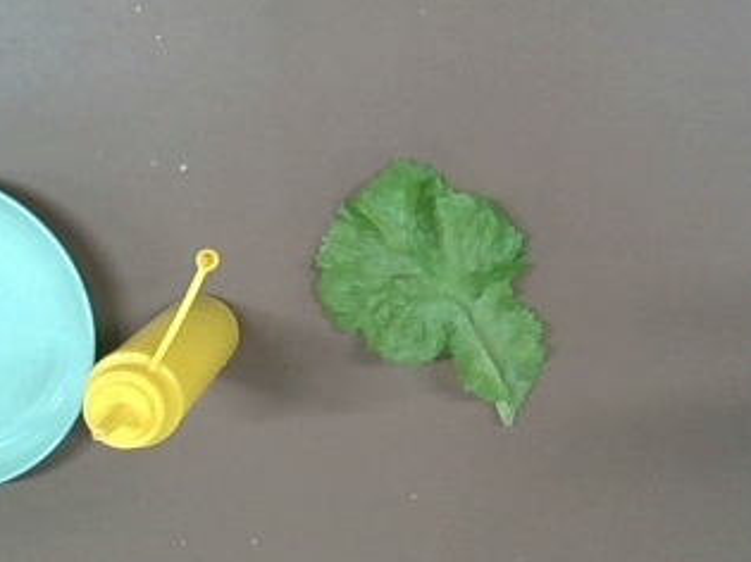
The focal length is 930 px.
Tell me the distance between the camera and the lettuce leaf. Use m. Answer: 0.546 metres
What's the minimum gripper opening that fits around the lettuce leaf in m? Answer: 0.143 metres
